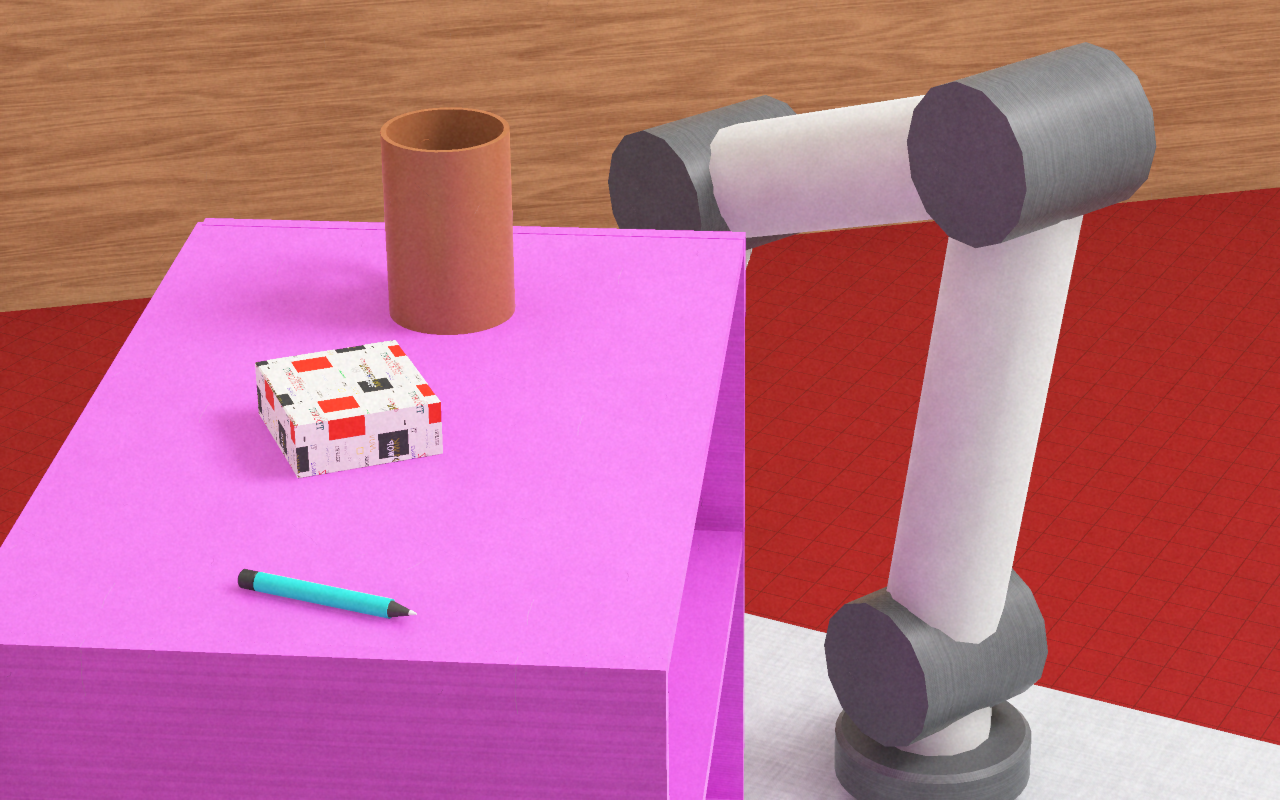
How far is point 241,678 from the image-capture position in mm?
1370

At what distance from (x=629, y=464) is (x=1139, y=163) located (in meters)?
0.404

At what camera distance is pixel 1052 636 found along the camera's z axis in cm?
379.6

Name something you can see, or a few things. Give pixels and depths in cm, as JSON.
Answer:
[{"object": "pen", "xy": [322, 594], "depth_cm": 139.9}, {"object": "box", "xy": [348, 408], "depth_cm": 152.3}]

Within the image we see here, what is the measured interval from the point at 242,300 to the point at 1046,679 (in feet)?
7.020

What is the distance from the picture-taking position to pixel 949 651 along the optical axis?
1.910 meters

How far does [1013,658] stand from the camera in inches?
76.41

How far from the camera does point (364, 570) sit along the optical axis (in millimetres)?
1434

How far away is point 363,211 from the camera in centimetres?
479.7

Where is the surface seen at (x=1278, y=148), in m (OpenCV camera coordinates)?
(1.048, -0.413, 5.106)

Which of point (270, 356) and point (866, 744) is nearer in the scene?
point (270, 356)

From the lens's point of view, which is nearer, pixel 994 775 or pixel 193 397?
pixel 193 397

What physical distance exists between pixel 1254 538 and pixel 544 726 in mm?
2784

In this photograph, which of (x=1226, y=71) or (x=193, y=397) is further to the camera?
(x=1226, y=71)

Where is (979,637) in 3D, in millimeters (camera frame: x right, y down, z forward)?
(209, 147, 1920)

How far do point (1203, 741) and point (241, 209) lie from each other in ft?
9.624

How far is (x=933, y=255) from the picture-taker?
4.891 metres

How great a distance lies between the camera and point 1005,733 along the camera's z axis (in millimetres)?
1979
